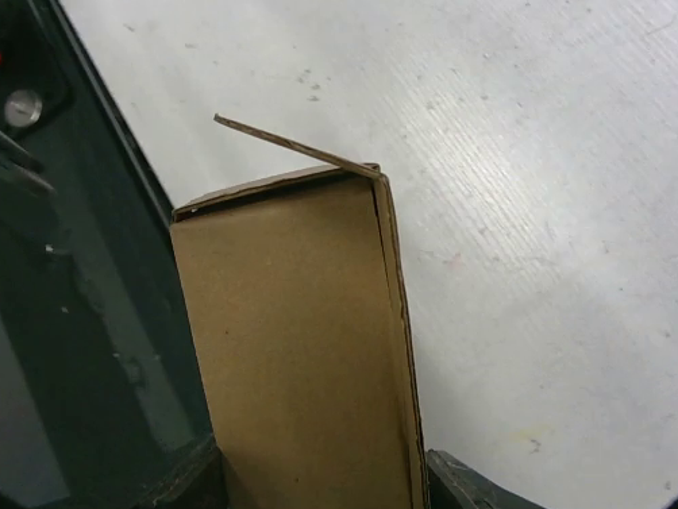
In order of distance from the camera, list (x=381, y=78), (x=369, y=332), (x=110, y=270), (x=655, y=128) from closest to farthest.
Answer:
(x=369, y=332) → (x=655, y=128) → (x=381, y=78) → (x=110, y=270)

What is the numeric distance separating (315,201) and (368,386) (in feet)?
0.141

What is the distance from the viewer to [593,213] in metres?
0.281

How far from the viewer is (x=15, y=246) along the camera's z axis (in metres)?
0.361

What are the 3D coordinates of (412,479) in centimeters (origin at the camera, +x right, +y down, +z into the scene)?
(1.6, 4.9, 11.9)

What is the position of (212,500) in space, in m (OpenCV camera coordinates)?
(-0.029, 0.056, 0.122)

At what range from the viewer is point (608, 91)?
0.284 metres

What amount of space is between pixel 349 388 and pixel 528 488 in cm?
20.1

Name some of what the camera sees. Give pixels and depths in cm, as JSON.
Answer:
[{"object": "paper box", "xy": [299, 362], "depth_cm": 12.3}]

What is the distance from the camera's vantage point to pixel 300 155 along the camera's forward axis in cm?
32.0

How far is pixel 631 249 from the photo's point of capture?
0.275 metres

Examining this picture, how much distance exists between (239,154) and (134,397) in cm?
16.5

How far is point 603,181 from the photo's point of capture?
0.921 ft

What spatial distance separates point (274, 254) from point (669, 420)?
0.791ft

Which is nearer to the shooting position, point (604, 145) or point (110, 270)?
point (604, 145)

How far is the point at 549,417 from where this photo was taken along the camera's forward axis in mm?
277

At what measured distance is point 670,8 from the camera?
0.919 ft

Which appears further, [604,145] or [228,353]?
[604,145]
